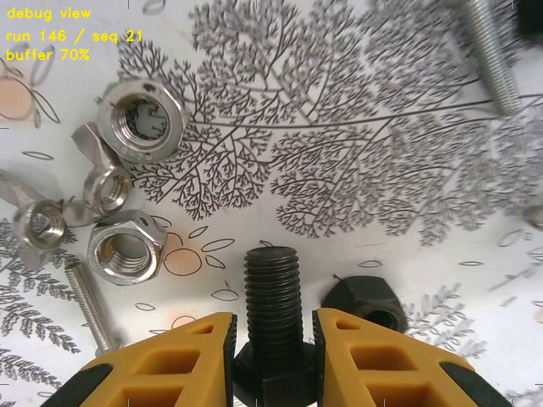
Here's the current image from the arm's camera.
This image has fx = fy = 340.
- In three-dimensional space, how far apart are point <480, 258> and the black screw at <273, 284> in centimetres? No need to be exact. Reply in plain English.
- The distance separating point <480, 258> and the black screw at <273, 284> is roughly 8 centimeters.
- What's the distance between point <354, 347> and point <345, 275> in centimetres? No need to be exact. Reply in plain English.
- The distance of point <354, 347> from point <345, 275> is about 4 centimeters.
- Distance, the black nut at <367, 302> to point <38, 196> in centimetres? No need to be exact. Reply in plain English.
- The segment joining the black nut at <367, 302> and point <38, 196> has a length of 9 centimeters.
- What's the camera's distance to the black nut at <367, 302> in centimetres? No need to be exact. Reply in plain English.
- The camera is separated from the black nut at <367, 302> by 10 centimeters.
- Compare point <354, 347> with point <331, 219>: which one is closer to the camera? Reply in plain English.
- Weighing point <354, 347> against point <331, 219> for camera distance, the nearer is point <354, 347>.
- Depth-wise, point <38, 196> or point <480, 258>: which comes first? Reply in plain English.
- Of point <38, 196> and point <480, 258>, the lower depth value goes to point <38, 196>.
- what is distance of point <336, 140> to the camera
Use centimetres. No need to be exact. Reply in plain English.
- Relative to the camera, point <336, 140> sits at a depth of 9 centimeters.
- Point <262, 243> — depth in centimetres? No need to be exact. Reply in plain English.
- From the viewpoint of this photo, point <262, 243> is 10 centimeters away.
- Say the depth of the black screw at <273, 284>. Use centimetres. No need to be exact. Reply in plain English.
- In this image, the depth of the black screw at <273, 284> is roughly 9 centimeters.
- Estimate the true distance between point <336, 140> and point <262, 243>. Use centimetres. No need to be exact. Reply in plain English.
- A straight line from point <336, 140> to point <262, 243> would be 4 centimeters long.
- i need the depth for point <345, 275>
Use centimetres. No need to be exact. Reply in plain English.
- The camera sees point <345, 275> at a depth of 11 centimeters.
